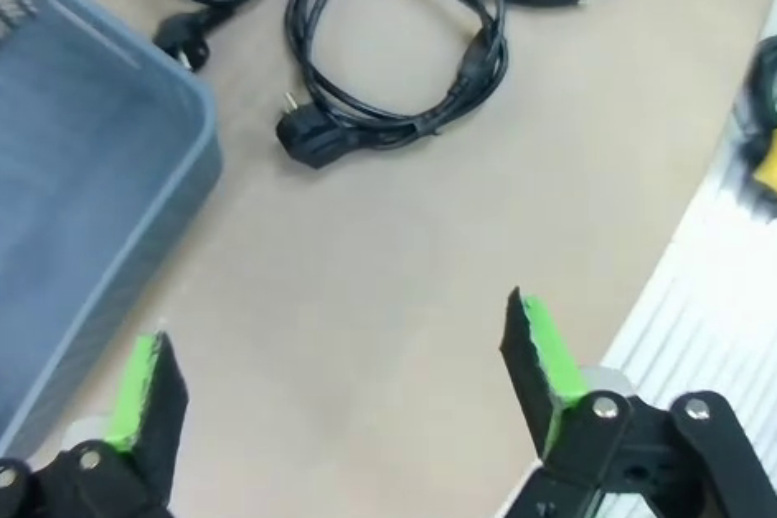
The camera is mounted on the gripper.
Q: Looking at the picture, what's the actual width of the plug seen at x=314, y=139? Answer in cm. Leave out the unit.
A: 4.6
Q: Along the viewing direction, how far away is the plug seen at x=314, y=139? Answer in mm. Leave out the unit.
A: 380
